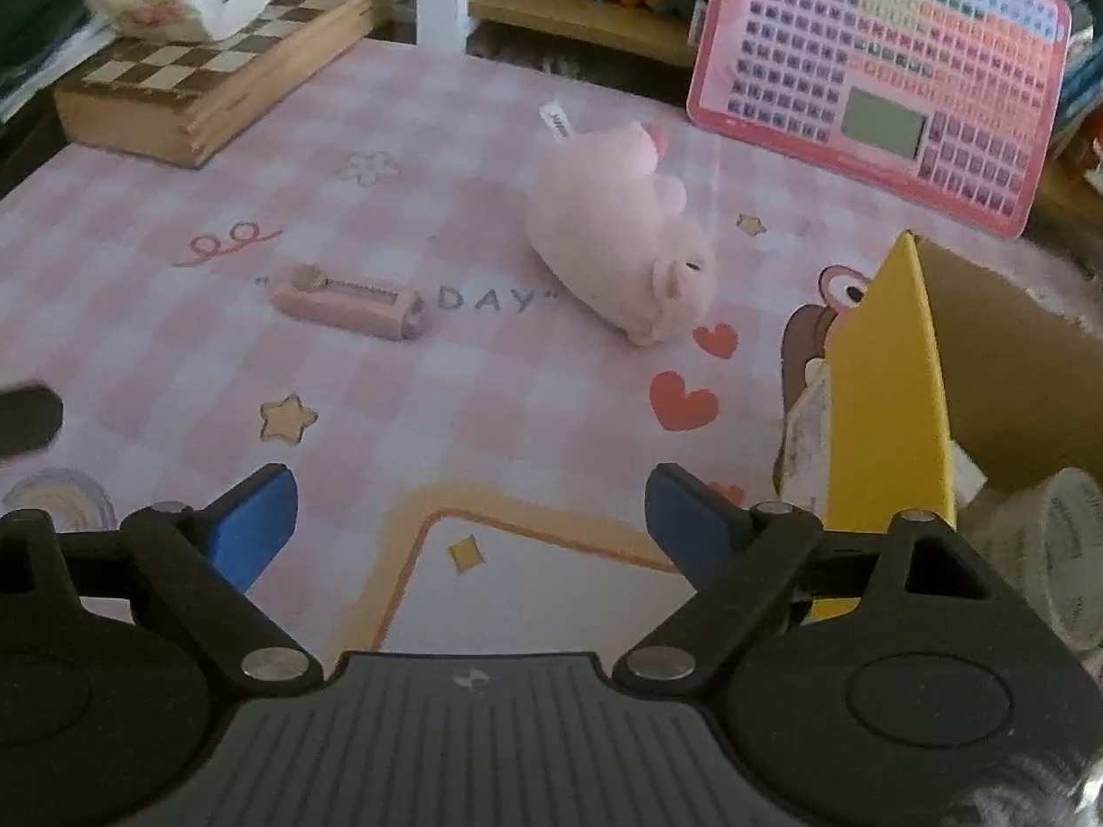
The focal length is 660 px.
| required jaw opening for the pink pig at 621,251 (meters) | 0.07 |
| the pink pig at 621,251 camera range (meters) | 0.29 |
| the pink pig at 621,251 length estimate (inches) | 4 |
